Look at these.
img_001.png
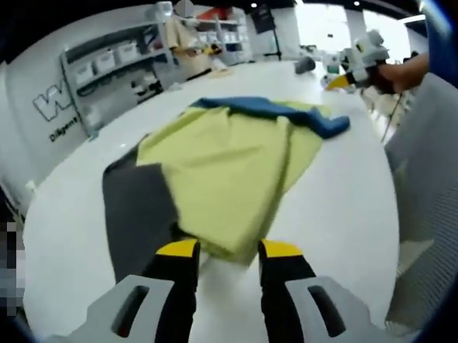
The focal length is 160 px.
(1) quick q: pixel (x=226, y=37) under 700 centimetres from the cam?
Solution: Yes
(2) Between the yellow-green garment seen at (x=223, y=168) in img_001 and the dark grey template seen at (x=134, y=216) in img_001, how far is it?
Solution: 12.8 centimetres
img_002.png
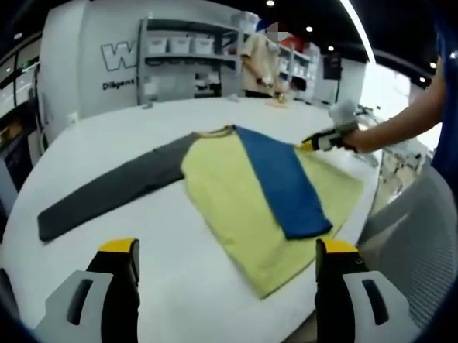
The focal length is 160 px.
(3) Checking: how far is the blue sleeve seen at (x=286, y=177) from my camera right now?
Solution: 31.9 centimetres
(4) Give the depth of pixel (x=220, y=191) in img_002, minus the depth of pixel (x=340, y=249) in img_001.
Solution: 16.1 centimetres
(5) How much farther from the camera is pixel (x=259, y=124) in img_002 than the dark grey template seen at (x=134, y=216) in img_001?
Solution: 47.9 centimetres
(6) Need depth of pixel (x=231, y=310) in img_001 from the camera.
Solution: 9.2 centimetres
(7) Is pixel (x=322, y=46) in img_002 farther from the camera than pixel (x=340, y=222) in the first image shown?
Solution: Yes
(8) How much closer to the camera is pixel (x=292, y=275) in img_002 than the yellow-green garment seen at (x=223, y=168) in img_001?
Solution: 6.1 centimetres
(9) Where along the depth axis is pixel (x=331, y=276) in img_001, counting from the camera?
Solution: 9.2 centimetres
